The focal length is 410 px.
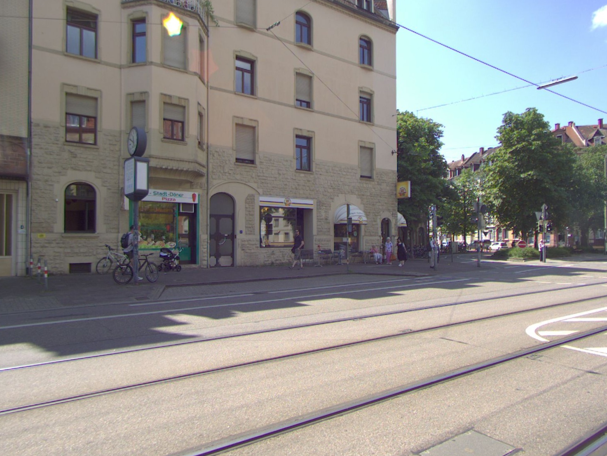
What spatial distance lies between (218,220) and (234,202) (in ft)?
4.04

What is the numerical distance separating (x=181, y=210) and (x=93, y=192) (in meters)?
3.98

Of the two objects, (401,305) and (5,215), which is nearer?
(401,305)

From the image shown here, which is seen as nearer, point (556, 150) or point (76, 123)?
point (76, 123)

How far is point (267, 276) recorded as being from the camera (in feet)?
53.8

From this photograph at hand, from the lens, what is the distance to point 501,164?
122 feet

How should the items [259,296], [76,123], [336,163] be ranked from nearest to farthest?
1. [259,296]
2. [76,123]
3. [336,163]

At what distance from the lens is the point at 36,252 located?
593 inches

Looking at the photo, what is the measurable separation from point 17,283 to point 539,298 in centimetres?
1470

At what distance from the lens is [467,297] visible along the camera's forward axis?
10181 millimetres

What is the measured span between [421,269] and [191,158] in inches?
483

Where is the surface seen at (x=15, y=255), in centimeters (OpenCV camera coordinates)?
(-1081, 100, 1467)

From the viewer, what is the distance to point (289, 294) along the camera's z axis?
1165cm

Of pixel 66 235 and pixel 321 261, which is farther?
pixel 321 261

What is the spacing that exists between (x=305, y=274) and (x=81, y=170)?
402 inches

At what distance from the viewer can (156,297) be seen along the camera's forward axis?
11275 mm

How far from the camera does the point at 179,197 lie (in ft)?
60.4

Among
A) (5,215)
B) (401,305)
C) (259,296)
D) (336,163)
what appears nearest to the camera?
(401,305)

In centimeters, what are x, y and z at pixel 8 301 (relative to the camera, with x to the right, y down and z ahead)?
(-749, 178, 990)

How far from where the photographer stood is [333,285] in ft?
46.6

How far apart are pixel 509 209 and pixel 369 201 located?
24.4m

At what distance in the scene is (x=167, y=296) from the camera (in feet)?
38.0

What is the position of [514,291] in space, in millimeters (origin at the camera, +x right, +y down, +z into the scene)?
(5837, 1694, 11580)
